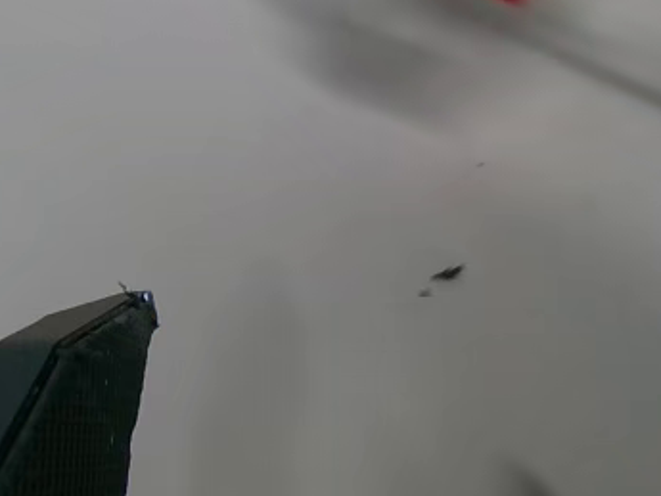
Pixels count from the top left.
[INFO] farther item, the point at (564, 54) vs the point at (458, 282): The point at (564, 54)
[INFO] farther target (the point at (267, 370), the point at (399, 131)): The point at (399, 131)
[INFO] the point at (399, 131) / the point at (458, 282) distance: 0.054 m
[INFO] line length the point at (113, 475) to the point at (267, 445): 0.046 m
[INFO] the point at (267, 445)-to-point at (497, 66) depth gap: 0.085 m
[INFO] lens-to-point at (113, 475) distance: 0.084 m
